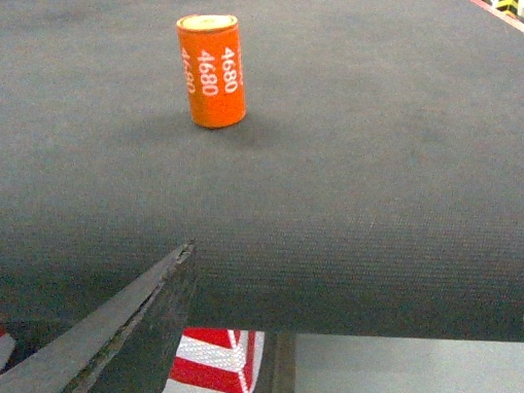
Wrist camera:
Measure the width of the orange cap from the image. Around 44 mm
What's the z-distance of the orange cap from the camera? Around 312 mm
